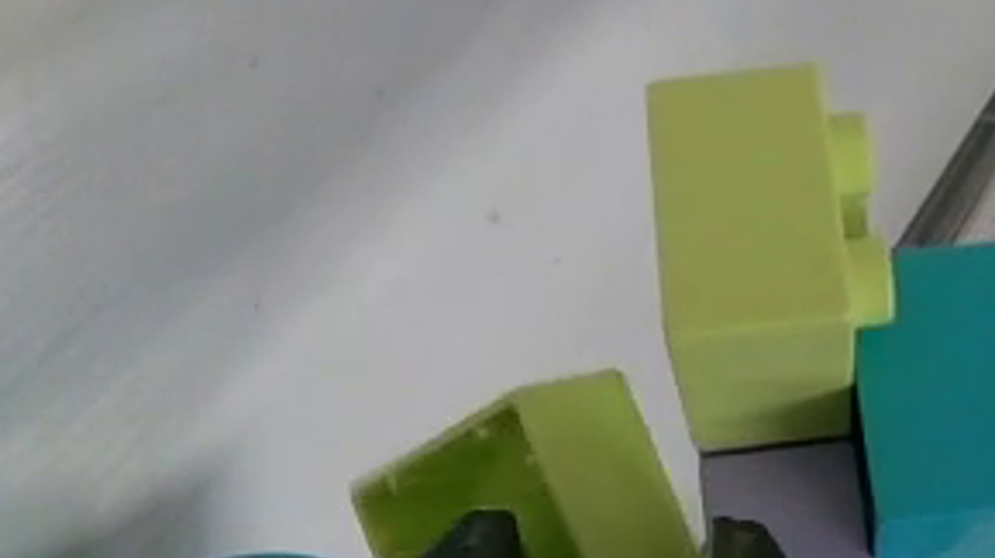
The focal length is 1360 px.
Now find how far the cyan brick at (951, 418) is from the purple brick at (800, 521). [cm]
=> 2.2 centimetres
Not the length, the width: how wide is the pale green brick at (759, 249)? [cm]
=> 2.4 centimetres
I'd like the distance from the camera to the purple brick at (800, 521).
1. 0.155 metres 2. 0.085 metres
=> 1
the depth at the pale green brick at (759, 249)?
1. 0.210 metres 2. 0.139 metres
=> 2
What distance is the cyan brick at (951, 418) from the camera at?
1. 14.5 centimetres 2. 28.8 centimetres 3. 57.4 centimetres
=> 1
